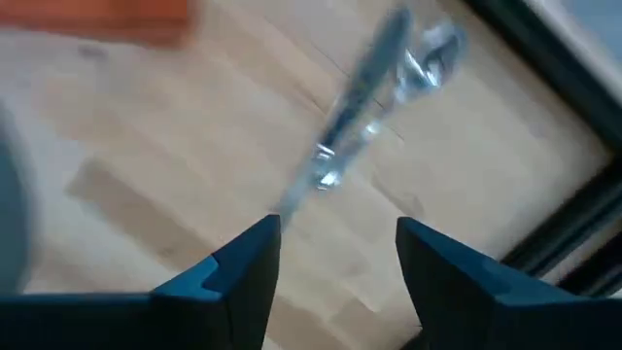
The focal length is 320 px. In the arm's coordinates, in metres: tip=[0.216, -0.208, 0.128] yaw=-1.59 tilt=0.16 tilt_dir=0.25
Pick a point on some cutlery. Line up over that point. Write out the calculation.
Cutlery: at (369, 108)
Spot straight below the gripper: (332, 162)
Error right in the image ≈ 0.028 m
Error up in the image ≈ 0.043 m
Image right, in the arm's axes = (cos(yaw), sin(yaw)) = (cos(-1.59), sin(-1.59)) = (-0.019, -1.000)
Image up, in the arm's axes = (-sin(yaw), cos(yaw)) = (1.000, -0.019)
Move = error right * image right + error up * image up = 0.028 * (-0.019, -1.000) + 0.043 * (1.000, -0.019) = (0.042, -0.029) m
Goal = tip + move = (0.216, -0.208) + (0.042, -0.029) = (0.258, -0.237) m
Distance to move = sqrt(0.042^2 + (-0.029)^2) = 0.051 m
Lined up before the move (within 0.02 m)? 0.051 >= 0.02, so no
